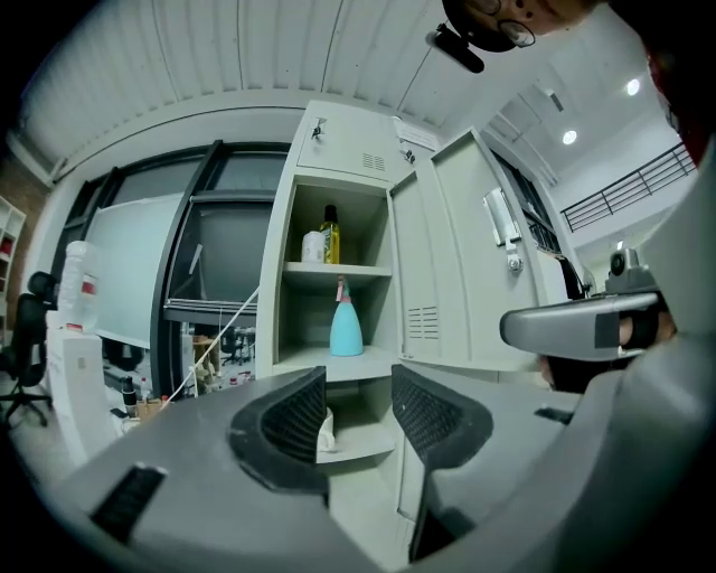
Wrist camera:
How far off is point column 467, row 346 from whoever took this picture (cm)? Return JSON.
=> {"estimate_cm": 22.0}
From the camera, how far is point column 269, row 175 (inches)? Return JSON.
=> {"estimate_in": 50.6}
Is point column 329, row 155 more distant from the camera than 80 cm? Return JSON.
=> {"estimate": false}
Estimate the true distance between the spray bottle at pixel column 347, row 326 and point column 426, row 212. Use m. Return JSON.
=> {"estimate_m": 0.314}
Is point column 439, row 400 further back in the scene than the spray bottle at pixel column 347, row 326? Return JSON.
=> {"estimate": false}
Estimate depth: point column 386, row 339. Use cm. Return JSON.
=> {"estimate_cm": 44.1}
